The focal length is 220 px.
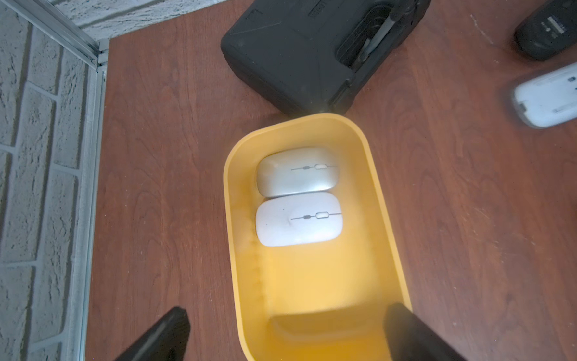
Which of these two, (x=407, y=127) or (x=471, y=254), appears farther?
(x=407, y=127)

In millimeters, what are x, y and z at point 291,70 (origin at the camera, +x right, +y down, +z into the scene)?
(4, -128, 277)

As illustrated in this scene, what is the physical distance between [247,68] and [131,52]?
30.1 cm

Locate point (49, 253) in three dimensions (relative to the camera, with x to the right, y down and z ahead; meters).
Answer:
(-0.395, 0.113, 0.358)

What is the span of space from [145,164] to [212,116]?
0.134 metres

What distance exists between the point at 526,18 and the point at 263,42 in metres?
0.358

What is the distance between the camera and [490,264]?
0.799 ft

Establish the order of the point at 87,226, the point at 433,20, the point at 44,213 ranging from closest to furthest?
1. the point at 433,20
2. the point at 44,213
3. the point at 87,226

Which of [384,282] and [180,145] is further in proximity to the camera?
[180,145]

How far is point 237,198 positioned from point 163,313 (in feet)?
0.640

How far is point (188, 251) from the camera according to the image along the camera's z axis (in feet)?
1.035

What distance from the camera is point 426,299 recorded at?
24.7cm

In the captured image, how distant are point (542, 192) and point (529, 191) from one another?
0.042 feet

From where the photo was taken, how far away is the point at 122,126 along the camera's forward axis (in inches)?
15.57

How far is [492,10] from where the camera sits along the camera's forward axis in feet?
1.033

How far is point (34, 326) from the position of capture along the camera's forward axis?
0.323 metres

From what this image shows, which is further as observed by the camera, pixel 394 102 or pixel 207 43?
pixel 207 43

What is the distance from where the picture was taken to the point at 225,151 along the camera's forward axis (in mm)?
342

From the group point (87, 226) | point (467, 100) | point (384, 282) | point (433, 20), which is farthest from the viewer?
point (87, 226)

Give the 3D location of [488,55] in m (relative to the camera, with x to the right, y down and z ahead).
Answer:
(0.272, -0.159, 0.301)

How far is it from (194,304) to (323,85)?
31.7 centimetres

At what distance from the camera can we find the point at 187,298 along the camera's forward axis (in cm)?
30.0

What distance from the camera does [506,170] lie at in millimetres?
263
